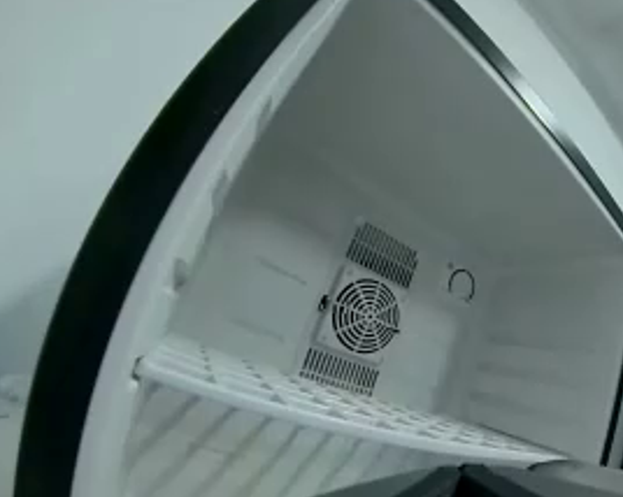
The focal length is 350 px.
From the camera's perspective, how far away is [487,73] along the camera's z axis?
0.20 meters

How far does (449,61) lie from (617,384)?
12.81 inches

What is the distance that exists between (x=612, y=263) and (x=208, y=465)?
458 mm

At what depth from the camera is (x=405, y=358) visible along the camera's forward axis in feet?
1.27

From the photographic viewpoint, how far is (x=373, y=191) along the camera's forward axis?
1.280 feet

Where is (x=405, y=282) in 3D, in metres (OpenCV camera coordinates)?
(0.107, 0.039, 0.398)

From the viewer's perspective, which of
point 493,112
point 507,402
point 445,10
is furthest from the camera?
point 507,402

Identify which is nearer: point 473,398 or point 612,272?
point 612,272

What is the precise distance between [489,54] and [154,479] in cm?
42.2

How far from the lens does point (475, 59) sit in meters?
0.19

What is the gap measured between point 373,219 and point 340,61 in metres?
0.19

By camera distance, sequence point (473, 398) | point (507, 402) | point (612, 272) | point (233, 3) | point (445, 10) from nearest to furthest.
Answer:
point (445, 10) → point (612, 272) → point (507, 402) → point (473, 398) → point (233, 3)

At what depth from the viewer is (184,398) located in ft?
1.00

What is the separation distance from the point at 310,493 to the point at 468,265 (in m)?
0.34

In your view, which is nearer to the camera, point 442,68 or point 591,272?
point 442,68

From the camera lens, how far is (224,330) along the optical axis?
12.91 inches

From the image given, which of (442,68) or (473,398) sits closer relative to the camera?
(442,68)

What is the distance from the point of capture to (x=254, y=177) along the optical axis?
0.35 m

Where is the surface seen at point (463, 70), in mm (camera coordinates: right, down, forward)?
(91, -121, 204)

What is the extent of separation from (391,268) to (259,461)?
0.25m

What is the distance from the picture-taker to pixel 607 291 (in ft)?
0.90

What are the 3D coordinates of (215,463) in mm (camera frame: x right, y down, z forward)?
(-100, 191, 304)

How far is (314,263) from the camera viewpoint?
36.4 cm
